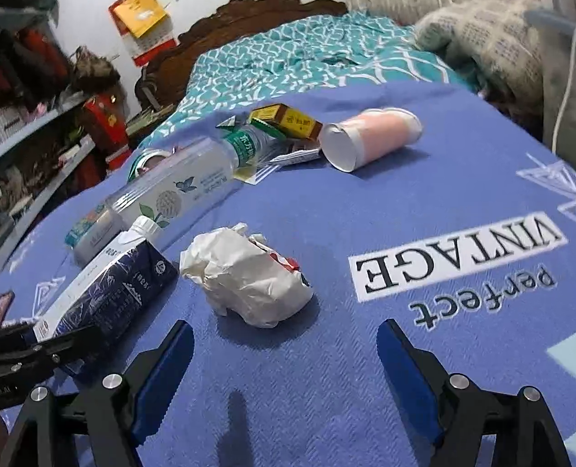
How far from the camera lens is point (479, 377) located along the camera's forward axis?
0.099 metres

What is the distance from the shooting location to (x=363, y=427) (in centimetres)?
10.1

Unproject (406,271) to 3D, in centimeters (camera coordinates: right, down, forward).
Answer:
(7.2, 2.2, 16.0)

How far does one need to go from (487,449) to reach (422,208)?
17.1 centimetres

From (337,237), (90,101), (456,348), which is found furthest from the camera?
(90,101)

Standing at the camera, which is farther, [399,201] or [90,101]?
[90,101]

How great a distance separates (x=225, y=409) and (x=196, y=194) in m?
0.209

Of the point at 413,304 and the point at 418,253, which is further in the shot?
the point at 418,253

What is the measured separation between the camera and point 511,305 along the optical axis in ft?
0.388

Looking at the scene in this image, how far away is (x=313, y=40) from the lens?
4.984 ft

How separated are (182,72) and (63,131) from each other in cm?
99.9

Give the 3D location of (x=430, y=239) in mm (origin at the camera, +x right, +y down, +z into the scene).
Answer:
(96, 3, 173)

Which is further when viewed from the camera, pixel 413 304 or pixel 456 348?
pixel 413 304

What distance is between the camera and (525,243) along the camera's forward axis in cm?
14.3

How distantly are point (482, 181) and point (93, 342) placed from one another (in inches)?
12.92

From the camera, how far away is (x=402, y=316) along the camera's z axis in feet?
0.454

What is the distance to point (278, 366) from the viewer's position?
0.137m

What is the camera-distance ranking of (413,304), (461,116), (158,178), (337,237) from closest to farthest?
(413,304) < (337,237) < (158,178) < (461,116)

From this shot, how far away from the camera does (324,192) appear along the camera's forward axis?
251 millimetres

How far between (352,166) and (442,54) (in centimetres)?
63.4

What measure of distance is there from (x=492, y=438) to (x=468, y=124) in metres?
0.352

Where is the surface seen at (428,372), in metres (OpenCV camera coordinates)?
(0.044, 0.042, 0.072)

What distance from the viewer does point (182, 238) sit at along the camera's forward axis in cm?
26.1
